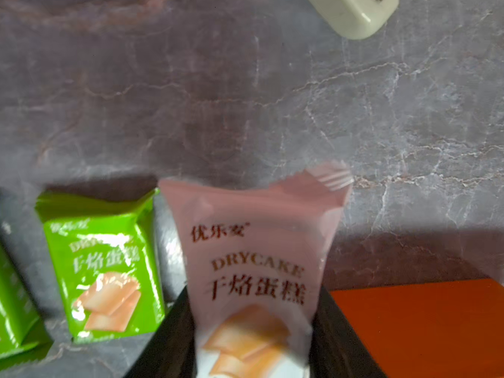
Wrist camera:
Q1. If a spotlight sweeping sideways lit the white packet at <255, 238> first and then the green packet at <98, 233>, which way was it moving, left or right?
A1. left

Q2. If crop_x is updated from the white packet at <255, 238>'s center x to the green packet at <98, 233>'s center x, does the crop move toward the right or left?
A2. left

